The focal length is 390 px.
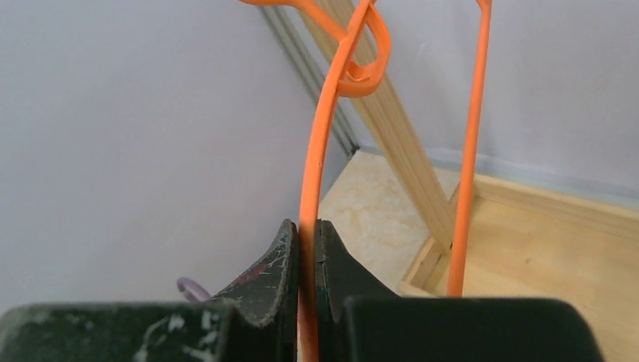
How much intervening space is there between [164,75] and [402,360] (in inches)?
25.36

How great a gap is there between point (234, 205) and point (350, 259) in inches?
26.25

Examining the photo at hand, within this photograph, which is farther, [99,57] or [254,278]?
[99,57]

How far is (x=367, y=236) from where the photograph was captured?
0.741m

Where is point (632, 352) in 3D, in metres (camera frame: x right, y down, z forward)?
(0.368, 0.202, 0.458)

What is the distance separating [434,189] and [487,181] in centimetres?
16.1

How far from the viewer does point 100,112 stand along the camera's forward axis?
54.7cm

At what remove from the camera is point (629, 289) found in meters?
0.496

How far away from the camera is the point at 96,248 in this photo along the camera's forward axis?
58.4cm

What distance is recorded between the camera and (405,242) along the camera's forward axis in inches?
27.40

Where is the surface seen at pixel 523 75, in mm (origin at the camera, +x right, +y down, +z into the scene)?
(289, -149, 549)

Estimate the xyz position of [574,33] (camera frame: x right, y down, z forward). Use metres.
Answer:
(0.305, -0.177, 0.460)

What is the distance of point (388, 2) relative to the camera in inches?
22.62

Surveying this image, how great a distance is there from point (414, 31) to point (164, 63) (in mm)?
386

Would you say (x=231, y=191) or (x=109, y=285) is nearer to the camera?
(x=109, y=285)

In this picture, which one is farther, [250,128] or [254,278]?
[250,128]

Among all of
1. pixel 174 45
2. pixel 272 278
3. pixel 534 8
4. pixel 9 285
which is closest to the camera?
pixel 272 278

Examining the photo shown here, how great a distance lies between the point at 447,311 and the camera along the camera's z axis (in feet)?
0.110

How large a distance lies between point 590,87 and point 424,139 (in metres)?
0.328

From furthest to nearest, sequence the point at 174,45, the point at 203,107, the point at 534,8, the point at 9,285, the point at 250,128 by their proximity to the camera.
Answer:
the point at 250,128
the point at 203,107
the point at 174,45
the point at 9,285
the point at 534,8

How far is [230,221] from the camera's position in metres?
0.747

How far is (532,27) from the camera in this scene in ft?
1.591

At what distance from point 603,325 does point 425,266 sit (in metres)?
0.231
